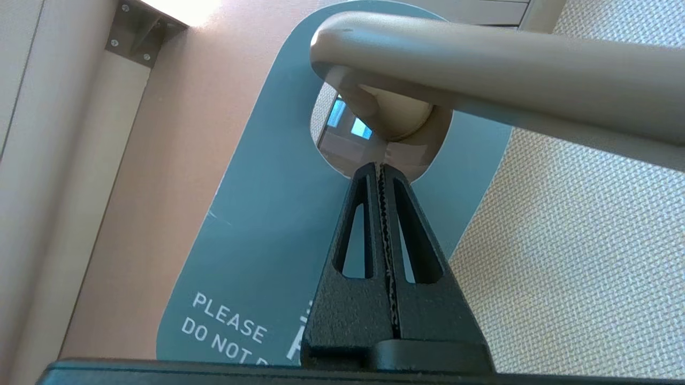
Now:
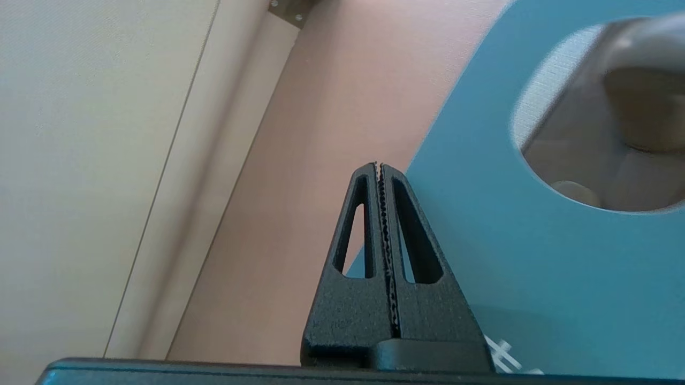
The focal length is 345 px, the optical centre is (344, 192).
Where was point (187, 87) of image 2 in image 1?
[9, 136]
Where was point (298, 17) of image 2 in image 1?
[146, 56]
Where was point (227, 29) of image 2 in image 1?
[54, 70]
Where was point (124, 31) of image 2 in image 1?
out of view
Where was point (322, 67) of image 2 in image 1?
[174, 104]
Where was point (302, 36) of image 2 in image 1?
[153, 76]
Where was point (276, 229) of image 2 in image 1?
[143, 281]
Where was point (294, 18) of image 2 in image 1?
[141, 58]
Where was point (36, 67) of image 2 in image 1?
out of view
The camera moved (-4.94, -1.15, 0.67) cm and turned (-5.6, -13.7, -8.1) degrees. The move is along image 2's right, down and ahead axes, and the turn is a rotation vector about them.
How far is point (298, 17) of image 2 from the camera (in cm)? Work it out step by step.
Same point in image 1: (146, 56)
Lens distortion: small
Without the rotation = (146, 56) rotated by (5.6, 13.7, 8.1) degrees = (259, 10)
Parallax in x = 259 − 298 = -39 px
Pixels from centre = 259 − 344 = -85 px
Depth = (focal length × move right − pixels from centre × move ahead) / parallax = (345 × (-4.94) − (-85) × 0.67) / (-39) = (-1704.3 − (-56.95)) / (-39) = -1647.35 / (-39) = 42.2 cm
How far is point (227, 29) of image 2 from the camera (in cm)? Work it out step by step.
Same point in image 1: (54, 70)
Lens distortion: small
Without the rotation = (54, 70) rotated by (5.6, 13.7, 8.1) degrees = (183, 21)
Parallax in x = 183 − 227 = -44 px
Pixels from centre = 183 − 344 = -161 px
Depth = (focal length × move right − pixels from centre × move ahead) / parallax = (345 × (-4.94) − (-161) × 0.67) / (-44) = (-1704.3 − (-107.87)) / (-44) = -1596.43 / (-44) = 36.3 cm
